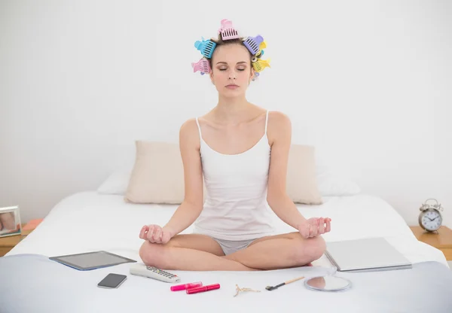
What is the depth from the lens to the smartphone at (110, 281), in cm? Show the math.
Edges: (97, 286), (126, 275)
Physical size across the view ≈ 9.3 cm
Apparent size = √((126 - 97)² + (286 - 275)²) = 31 px
Focal length ≈ 530 px
Distance from the camera = focal length × physical size / apparent size = 530 × 9.3 / 31 = 159.0 cm
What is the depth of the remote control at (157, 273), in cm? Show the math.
Edges: (129, 267), (179, 279)
Physical size across the view ≈ 16.2 cm
Apparent size = √((179 - 129)² + (279 - 267)²) = 51 px
Distance from the camera = focal length × physical size / apparent size = 530 × 16.2 / 51 = 168.4 cm
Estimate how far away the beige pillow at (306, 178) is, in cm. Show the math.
Edges: (296, 144), (306, 204)
Physical size across the view ≈ 33.7 cm
Apparent size = √((306 - 296)² + (204 - 144)²) = 61 px
Distance from the camera = focal length × physical size / apparent size = 530 × 33.7 / 61 = 292.8 cm
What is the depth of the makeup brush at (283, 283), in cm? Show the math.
Edges: (265, 289), (304, 277)
Physical size across the view ≈ 12.2 cm
Apparent size = √((304 - 265)² + (289 - 277)²) = 41 px
Distance from the camera = focal length × physical size / apparent size = 530 × 12.2 / 41 = 157.7 cm
